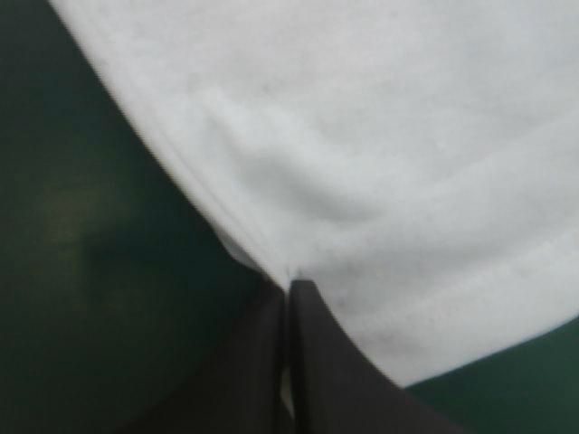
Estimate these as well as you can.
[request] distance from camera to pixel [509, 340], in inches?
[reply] 4.9 in
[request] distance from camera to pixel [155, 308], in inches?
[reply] 4.7 in
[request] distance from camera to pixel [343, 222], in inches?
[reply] 4.7 in
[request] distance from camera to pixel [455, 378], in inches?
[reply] 5.1 in
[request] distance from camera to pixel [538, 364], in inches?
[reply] 5.1 in
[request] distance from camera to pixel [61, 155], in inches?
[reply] 4.3 in
